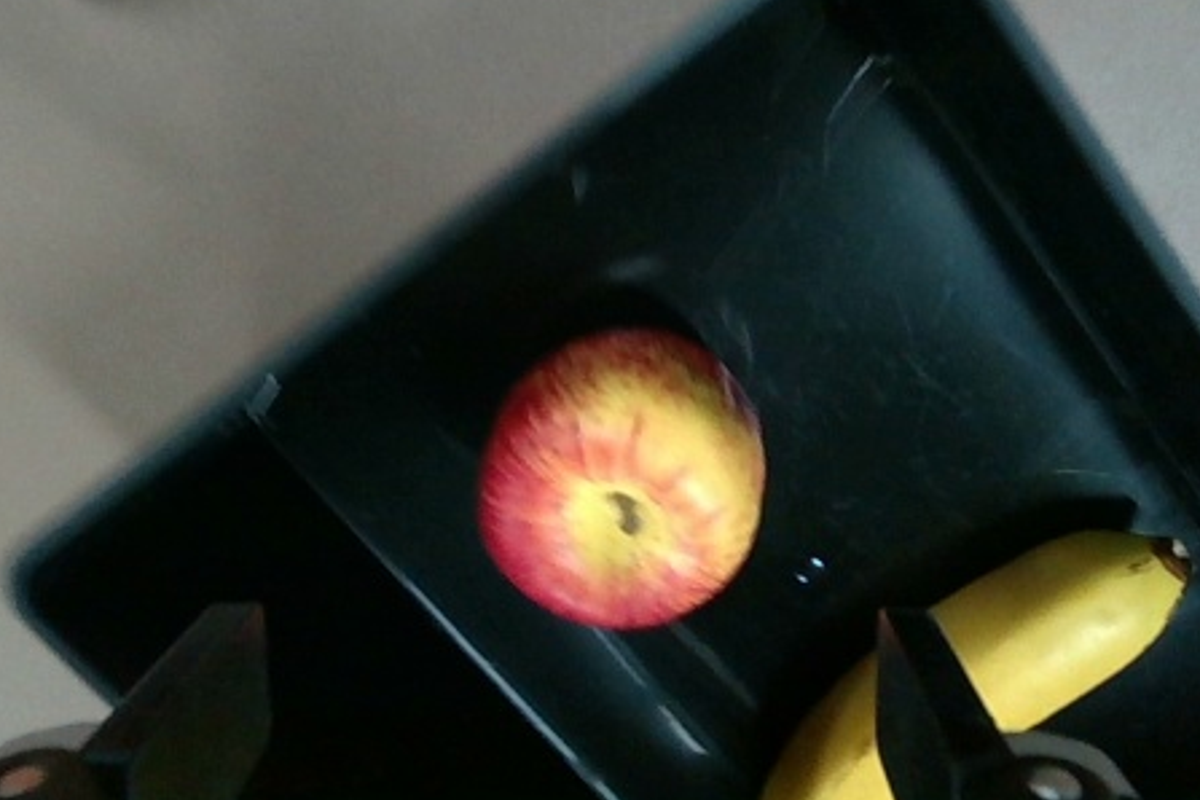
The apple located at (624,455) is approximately 7 centimeters in width.
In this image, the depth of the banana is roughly 29 centimeters.
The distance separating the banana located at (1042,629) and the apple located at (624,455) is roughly 14 centimeters.
